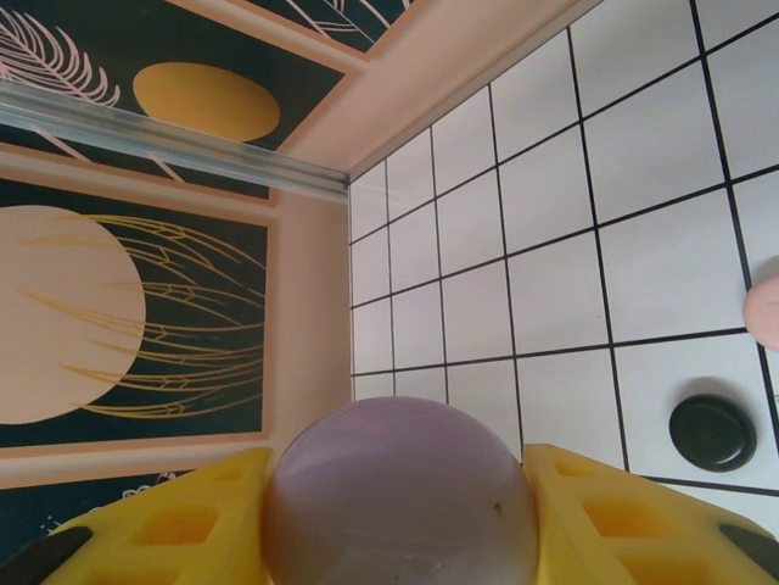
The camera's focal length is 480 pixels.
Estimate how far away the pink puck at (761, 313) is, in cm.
28.8
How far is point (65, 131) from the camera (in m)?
0.60
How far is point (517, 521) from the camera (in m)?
0.08
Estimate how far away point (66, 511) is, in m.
0.54
